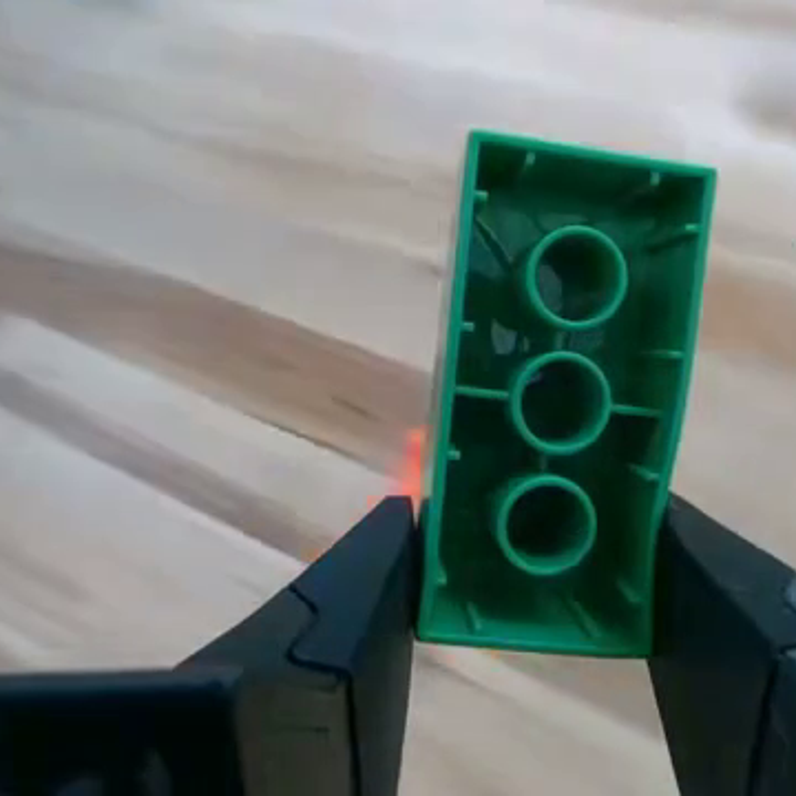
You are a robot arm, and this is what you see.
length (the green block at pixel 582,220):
6.7 centimeters.
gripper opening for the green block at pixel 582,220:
3.4 centimeters.
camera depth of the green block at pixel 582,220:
10.3 centimeters.
